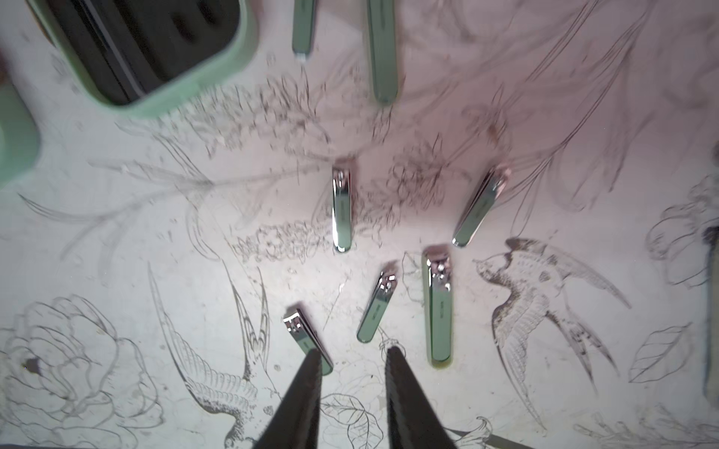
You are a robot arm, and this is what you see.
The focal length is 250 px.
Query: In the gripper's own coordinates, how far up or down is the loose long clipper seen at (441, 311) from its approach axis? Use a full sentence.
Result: For the arm to point straight at the loose long clipper seen at (441, 311), its up/down shift in the tool frame is 44 millimetres down.
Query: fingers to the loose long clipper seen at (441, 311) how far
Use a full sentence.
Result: The separation between the fingertips and the loose long clipper seen at (441, 311) measures 101 millimetres.
